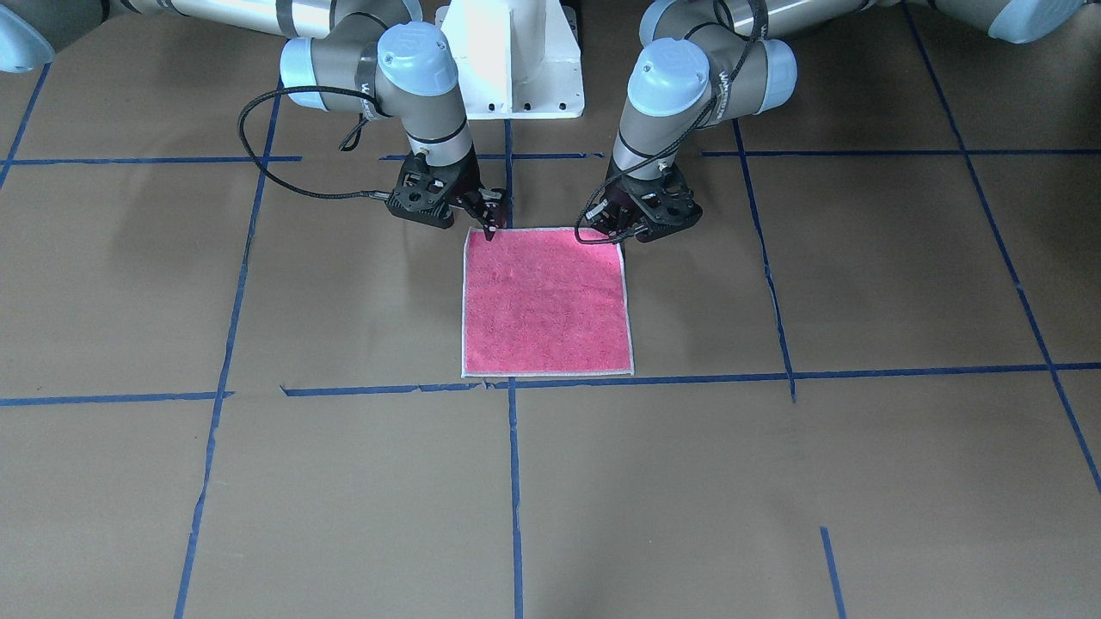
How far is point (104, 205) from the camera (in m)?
0.926
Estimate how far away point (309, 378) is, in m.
0.824
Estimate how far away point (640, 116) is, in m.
0.638
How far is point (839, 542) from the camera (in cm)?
76.5
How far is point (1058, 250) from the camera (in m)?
0.968
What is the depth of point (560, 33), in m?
1.025
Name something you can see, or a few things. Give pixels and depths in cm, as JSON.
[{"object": "pink towel white edge", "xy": [538, 302], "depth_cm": 89.3}]
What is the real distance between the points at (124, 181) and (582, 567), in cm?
91.6
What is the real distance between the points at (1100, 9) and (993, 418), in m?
0.934
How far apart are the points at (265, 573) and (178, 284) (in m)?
0.442
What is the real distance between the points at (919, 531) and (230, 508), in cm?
88.9
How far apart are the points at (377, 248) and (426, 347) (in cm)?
18.8
